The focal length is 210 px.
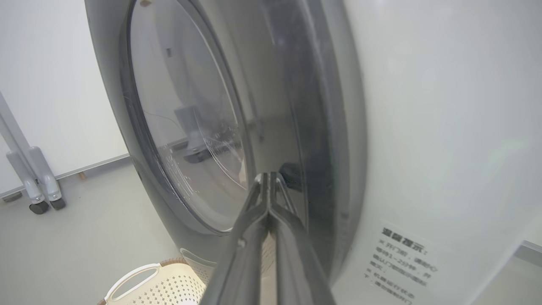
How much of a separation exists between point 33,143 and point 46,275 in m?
0.560

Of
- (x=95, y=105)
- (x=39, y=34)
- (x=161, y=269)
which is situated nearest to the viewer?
(x=161, y=269)

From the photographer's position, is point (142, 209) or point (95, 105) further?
point (95, 105)

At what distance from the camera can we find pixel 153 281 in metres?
0.450

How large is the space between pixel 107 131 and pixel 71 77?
282 mm

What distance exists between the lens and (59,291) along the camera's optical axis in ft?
1.783

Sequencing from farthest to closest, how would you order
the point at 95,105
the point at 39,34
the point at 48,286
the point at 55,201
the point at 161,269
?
the point at 95,105, the point at 55,201, the point at 39,34, the point at 48,286, the point at 161,269

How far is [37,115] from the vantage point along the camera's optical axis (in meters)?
0.801

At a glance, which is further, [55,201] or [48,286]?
[55,201]

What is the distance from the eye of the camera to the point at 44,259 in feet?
2.084

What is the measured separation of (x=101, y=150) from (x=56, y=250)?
52.1 cm

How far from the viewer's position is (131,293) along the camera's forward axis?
417 millimetres

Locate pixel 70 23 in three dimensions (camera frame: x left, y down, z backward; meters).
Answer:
(0.798, -0.509, -0.796)

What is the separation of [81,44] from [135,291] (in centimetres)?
100.1

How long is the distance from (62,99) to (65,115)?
0.070 metres

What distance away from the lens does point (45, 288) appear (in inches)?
21.64

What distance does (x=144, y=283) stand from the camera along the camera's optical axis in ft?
1.430

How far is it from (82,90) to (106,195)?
479 millimetres

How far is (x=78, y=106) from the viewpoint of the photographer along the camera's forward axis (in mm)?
907

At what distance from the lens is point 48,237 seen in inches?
28.21

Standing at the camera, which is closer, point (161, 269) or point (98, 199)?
point (161, 269)

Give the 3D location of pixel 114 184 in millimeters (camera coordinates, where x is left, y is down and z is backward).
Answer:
(745, 163, -992)

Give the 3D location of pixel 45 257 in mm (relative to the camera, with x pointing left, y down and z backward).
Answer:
(734, 351, -641)
